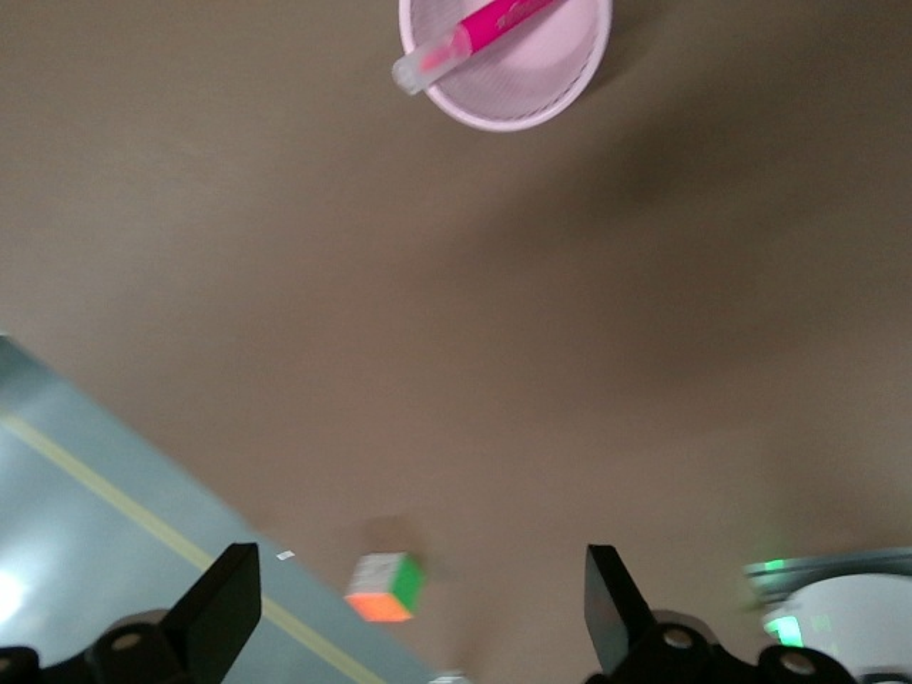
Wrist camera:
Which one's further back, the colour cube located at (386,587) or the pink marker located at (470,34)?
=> The colour cube.
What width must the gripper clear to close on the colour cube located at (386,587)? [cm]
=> 8.9 cm.
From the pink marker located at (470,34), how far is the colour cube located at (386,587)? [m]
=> 0.596 m.
